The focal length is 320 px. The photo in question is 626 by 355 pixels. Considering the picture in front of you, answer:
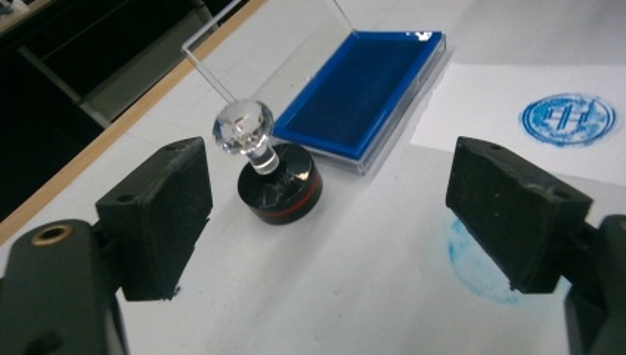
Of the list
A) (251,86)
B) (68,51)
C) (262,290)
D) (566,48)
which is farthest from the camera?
(68,51)

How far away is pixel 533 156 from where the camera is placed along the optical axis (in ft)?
0.577

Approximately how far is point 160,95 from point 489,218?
18.17 inches

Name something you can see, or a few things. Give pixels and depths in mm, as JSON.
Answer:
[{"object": "stamp", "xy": [276, 178], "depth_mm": 199}]

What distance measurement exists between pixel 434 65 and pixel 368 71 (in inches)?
2.01

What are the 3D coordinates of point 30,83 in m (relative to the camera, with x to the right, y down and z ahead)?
(-1.122, -0.373, 1.259)

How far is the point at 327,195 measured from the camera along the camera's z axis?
211 millimetres

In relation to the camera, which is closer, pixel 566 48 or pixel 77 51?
pixel 566 48

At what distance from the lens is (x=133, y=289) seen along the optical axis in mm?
74

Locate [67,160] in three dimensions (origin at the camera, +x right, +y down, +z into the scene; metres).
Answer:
(-1.108, -0.078, 1.428)

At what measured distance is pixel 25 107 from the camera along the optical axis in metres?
1.277

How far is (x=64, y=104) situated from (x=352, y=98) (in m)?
1.581

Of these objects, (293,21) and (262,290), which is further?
(293,21)

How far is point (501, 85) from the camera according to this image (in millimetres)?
215

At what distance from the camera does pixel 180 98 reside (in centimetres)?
37.5

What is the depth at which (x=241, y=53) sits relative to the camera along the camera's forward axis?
39.1cm

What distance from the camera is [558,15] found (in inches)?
9.29

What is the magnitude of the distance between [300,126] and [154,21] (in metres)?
1.673
